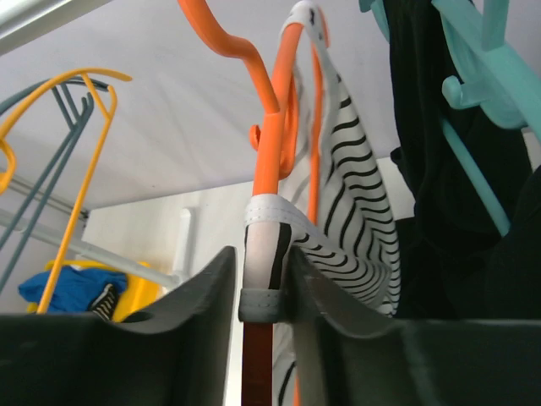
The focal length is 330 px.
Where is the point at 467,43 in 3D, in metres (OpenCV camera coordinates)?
(0.071, -0.058, 0.118)

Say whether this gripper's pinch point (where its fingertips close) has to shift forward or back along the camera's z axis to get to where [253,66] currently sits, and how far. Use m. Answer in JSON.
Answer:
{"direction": "back", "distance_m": 0.027}

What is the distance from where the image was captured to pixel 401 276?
0.515 meters

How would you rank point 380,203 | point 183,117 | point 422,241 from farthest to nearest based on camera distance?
point 183,117 → point 422,241 → point 380,203

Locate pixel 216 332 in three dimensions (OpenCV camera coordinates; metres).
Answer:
(-0.013, 0.032, 0.083)

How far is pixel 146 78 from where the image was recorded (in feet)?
1.764

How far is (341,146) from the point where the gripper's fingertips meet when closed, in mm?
82

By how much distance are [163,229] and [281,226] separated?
0.760 meters

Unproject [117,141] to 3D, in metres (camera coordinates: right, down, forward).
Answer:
(-0.323, -0.136, 0.697)

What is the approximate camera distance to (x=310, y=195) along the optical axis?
0.178 m

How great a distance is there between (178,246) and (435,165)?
63.6 centimetres

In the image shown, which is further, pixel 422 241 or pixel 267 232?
pixel 422 241

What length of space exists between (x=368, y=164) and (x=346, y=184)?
0.059ft

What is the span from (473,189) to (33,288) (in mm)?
954

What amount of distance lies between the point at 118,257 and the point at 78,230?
0.548 meters

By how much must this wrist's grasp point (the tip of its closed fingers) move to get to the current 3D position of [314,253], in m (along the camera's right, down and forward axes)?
(0.025, 0.003, 0.011)

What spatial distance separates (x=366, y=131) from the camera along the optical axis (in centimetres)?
60.6

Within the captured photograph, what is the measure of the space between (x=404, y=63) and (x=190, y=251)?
2.138 feet

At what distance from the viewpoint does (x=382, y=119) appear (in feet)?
1.890

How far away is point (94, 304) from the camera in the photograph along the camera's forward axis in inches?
29.62

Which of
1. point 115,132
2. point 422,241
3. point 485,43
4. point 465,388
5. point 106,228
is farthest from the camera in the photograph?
point 106,228

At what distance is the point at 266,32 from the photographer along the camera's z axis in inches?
17.67

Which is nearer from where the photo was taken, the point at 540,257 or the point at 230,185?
the point at 540,257

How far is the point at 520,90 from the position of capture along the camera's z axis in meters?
0.103

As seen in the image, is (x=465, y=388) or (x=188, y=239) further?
(x=188, y=239)

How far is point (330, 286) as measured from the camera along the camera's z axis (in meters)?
0.099

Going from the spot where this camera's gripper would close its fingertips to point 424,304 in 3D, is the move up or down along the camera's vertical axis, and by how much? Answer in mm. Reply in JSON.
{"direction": "down", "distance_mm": 124}
